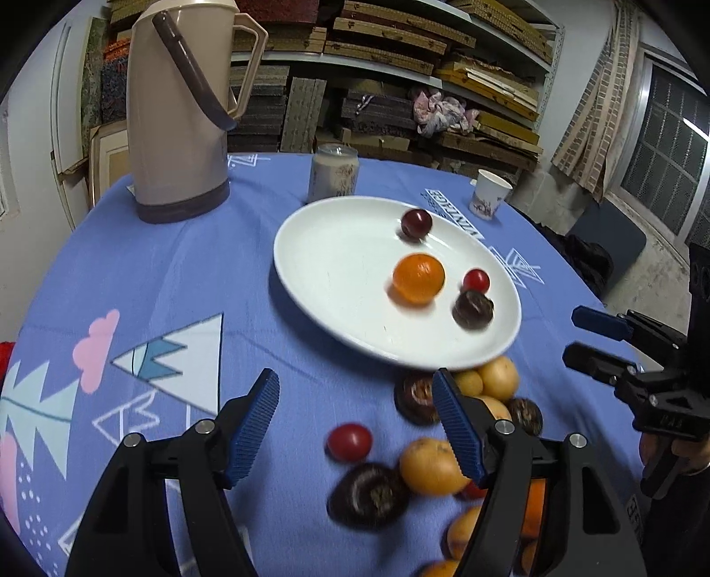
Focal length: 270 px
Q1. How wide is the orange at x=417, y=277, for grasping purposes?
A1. 44 millimetres

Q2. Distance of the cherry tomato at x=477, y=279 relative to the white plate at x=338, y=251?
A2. 151 millimetres

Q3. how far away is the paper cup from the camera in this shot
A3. 433 millimetres

